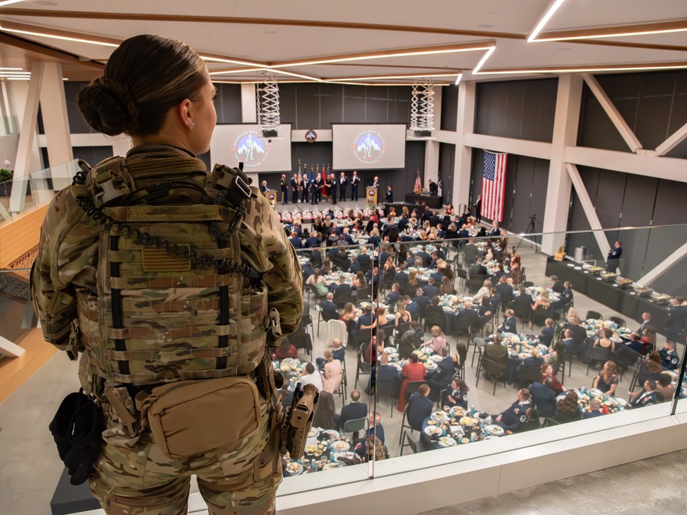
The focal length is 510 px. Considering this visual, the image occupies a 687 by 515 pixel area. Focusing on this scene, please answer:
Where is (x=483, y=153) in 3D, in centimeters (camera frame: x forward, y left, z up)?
(1790, -493, 366)

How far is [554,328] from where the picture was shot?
4172 mm

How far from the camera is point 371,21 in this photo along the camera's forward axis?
5409 millimetres

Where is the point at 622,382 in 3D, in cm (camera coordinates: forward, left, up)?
(409, -227, -101)

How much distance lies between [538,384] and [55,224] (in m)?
3.59

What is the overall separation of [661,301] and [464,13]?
3141 mm

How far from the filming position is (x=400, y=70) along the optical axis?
37.5 feet

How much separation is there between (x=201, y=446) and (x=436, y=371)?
2.41 metres

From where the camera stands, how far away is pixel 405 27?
5.71m

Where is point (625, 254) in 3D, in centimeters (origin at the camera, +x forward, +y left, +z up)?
(391, -219, 3)

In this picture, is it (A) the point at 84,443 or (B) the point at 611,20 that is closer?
(A) the point at 84,443

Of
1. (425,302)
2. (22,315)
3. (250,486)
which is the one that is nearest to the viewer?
(250,486)

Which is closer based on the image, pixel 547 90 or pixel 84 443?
pixel 84 443

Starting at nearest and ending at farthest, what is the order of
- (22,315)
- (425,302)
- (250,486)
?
(250,486) → (22,315) → (425,302)

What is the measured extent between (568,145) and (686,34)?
295 inches

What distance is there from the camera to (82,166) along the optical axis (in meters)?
1.19

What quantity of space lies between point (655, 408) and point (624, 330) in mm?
1706

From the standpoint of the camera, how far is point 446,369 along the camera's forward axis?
339 centimetres

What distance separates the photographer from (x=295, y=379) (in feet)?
7.86

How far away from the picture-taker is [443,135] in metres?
20.0

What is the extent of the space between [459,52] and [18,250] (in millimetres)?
7788

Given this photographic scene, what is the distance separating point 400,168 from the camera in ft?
72.8

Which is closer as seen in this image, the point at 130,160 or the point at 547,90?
the point at 130,160
